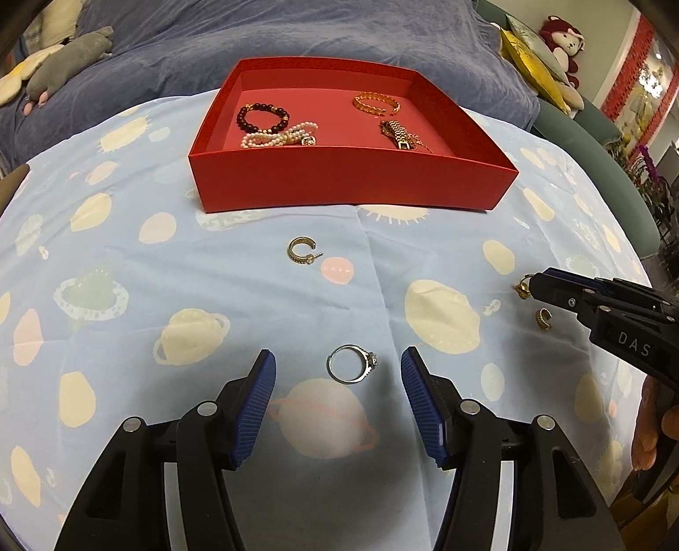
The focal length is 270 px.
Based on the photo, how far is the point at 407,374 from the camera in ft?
0.36

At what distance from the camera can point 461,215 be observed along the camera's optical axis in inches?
8.27

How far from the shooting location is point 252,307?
0.14 m

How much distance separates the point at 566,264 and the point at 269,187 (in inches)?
11.32

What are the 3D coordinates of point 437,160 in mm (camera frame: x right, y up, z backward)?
(65, 77, -163)

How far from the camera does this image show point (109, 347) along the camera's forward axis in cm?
10.9

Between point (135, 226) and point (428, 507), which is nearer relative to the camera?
point (428, 507)

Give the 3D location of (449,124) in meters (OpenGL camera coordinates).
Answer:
(0.122, 0.171, -0.254)

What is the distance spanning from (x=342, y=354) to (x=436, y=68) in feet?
3.08

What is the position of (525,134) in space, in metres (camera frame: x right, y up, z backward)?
(0.374, 0.292, -0.403)

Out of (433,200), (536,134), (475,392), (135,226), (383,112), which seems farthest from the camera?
(536,134)

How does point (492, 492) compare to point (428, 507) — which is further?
point (428, 507)

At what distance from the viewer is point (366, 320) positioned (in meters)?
0.15

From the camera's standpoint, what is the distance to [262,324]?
136mm

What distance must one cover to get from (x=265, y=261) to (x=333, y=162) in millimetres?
72

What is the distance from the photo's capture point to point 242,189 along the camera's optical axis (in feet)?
0.53

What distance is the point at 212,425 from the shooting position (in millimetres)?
65

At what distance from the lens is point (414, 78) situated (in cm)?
30.0

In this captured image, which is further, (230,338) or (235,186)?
(235,186)

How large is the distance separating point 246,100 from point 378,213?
0.23m

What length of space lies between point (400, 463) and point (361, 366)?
54mm

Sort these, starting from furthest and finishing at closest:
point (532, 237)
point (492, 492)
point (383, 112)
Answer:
1. point (383, 112)
2. point (532, 237)
3. point (492, 492)
